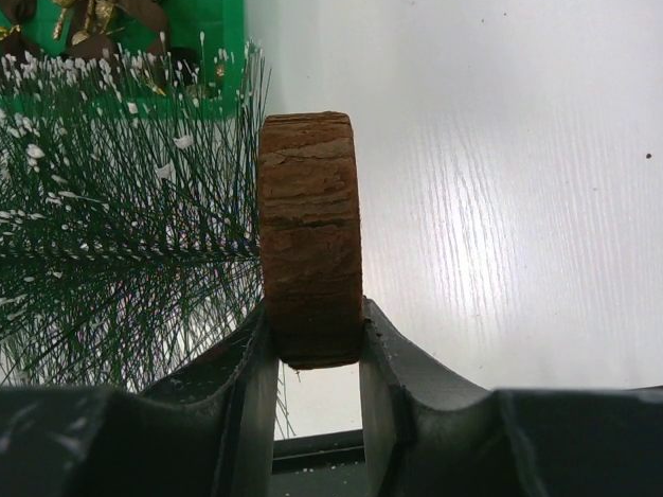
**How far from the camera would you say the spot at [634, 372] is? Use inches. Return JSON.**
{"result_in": 12.1}

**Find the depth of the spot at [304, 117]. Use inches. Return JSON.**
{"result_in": 4.7}

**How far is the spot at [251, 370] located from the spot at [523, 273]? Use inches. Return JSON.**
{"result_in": 10.5}

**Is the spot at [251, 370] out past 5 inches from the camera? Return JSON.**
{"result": false}

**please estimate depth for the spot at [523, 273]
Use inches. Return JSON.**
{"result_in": 11.8}

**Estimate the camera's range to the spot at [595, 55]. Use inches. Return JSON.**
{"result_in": 10.7}

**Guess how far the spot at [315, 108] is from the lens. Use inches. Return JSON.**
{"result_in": 11.4}

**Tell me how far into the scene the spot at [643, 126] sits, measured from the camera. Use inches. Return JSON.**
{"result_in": 10.9}

